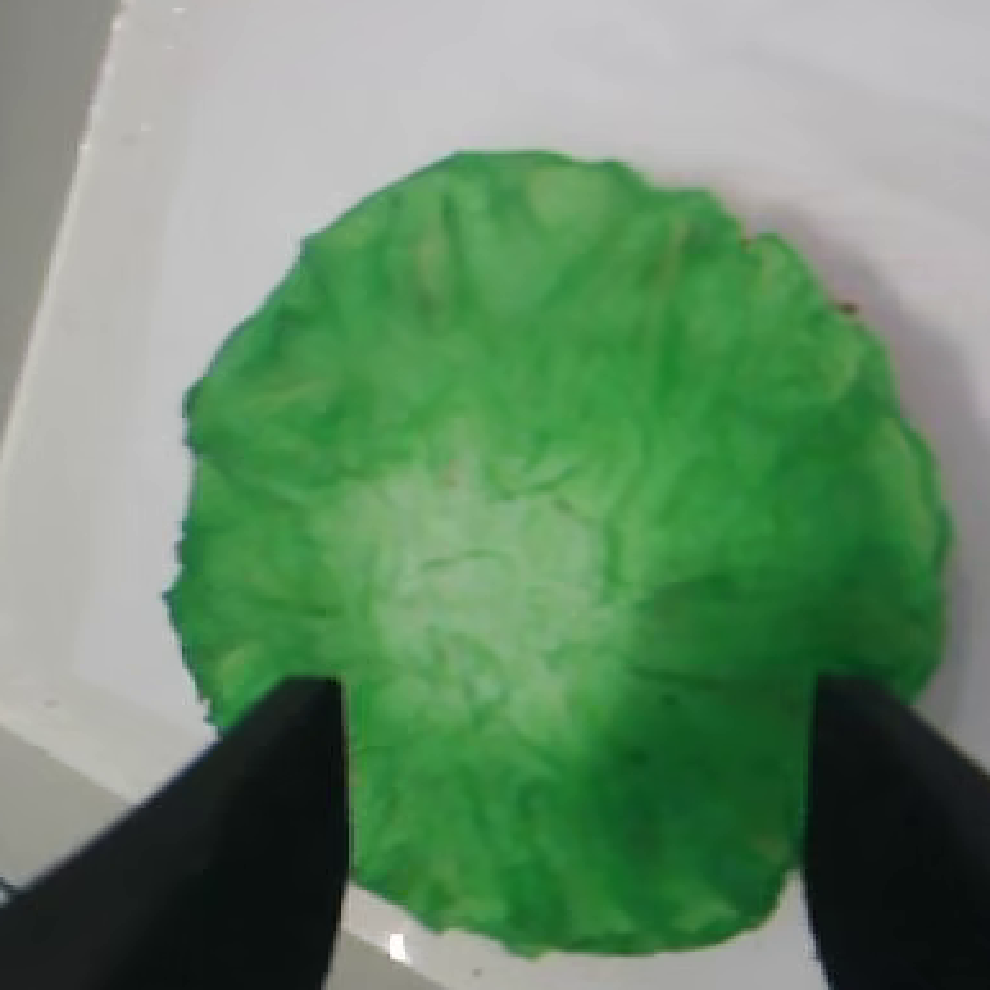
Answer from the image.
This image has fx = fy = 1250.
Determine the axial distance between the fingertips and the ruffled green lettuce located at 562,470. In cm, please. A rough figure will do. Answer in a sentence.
The ruffled green lettuce located at 562,470 is 7 cm ahead.
